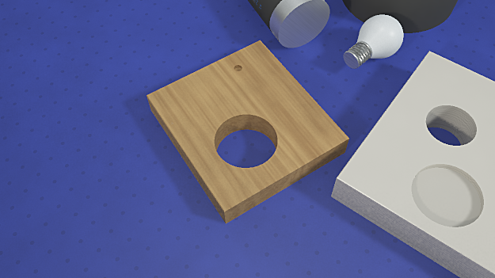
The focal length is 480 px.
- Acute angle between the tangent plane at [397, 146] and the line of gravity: 90°
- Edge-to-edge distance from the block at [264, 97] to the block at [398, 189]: 0.01 meters
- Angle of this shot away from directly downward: 33°
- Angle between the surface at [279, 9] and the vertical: 41°
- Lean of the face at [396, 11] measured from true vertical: 2°
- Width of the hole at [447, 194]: 0.05 meters
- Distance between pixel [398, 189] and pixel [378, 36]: 0.14 meters
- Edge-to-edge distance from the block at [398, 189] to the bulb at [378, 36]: 0.02 meters
